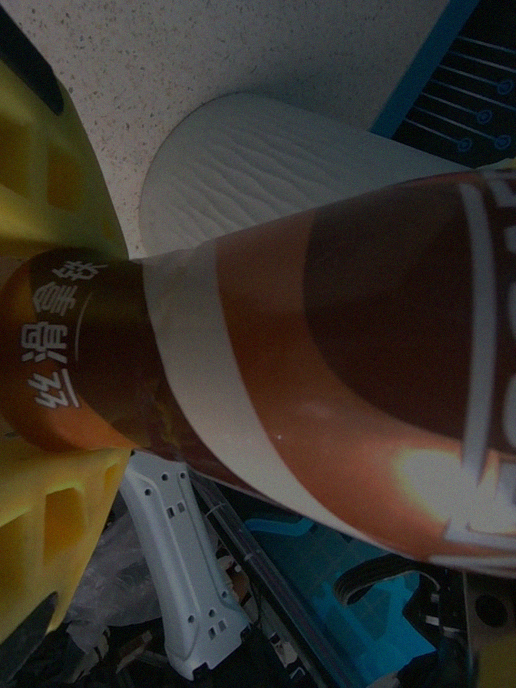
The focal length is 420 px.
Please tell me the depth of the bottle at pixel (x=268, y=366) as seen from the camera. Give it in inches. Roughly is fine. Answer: By my estimate, the bottle at pixel (x=268, y=366) is 2 inches from the camera.
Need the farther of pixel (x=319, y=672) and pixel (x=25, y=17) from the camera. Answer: Of pixel (x=319, y=672) and pixel (x=25, y=17), the one with the larger depth is pixel (x=319, y=672).
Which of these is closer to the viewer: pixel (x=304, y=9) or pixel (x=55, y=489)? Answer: Between pixel (x=55, y=489) and pixel (x=304, y=9), the nearer to the camera turns out to be pixel (x=55, y=489).
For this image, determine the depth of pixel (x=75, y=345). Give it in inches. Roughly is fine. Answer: By my estimate, pixel (x=75, y=345) is 2 inches from the camera.
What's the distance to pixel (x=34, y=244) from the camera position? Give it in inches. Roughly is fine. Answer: The camera sees pixel (x=34, y=244) at a depth of 2 inches.
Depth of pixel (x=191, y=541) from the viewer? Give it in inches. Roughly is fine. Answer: In camera coordinates, pixel (x=191, y=541) has a depth of 14 inches.
